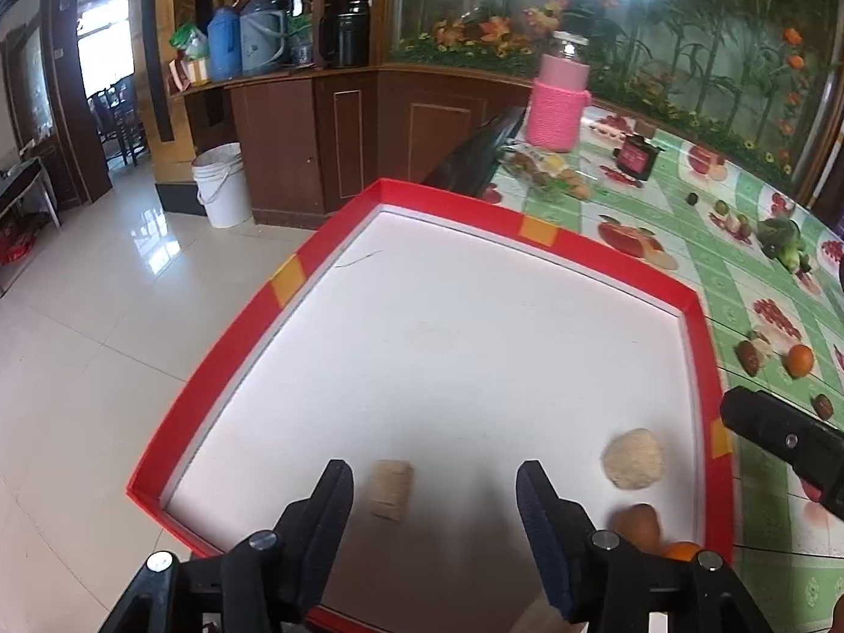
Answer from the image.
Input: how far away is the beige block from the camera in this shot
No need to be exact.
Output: approx. 141 mm
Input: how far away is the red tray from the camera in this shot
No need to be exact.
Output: approx. 151 mm
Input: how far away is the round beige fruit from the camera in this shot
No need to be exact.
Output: approx. 150 mm
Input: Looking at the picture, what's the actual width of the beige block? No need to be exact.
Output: approx. 17 mm
